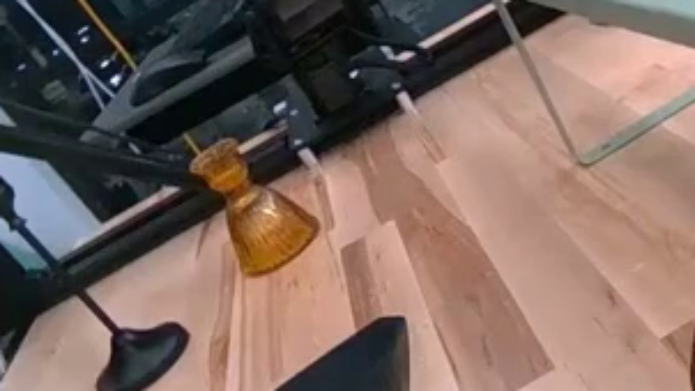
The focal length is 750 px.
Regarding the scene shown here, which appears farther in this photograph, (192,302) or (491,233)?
(192,302)

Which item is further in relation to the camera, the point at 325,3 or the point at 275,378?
the point at 325,3

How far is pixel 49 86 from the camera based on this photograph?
3571mm

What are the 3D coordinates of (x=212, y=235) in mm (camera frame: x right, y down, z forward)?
(-120, 37, 726)

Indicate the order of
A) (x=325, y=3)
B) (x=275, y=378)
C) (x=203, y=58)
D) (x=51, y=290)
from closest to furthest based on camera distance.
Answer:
1. (x=275, y=378)
2. (x=325, y=3)
3. (x=51, y=290)
4. (x=203, y=58)

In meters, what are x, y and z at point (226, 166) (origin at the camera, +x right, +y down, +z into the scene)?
(-0.085, -0.021, 0.580)

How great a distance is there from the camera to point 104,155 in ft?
2.410

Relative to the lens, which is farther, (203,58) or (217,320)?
(203,58)

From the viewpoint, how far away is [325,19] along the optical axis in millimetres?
698

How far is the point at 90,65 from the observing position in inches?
140.69

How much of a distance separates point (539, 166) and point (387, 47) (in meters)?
0.338

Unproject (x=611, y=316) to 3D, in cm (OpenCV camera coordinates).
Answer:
(12.2, 5.6, 33.7)

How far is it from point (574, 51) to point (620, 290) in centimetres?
34.7

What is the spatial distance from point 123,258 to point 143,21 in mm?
2955

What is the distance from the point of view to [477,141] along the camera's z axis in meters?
0.586

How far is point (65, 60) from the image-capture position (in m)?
3.562

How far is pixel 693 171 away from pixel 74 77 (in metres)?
3.503

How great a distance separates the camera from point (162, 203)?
82.9 cm

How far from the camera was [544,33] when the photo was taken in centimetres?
71.9

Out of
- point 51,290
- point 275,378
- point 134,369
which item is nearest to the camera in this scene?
point 275,378

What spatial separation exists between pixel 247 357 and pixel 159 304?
0.181 m

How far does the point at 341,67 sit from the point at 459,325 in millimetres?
406

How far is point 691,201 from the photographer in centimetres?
37.3
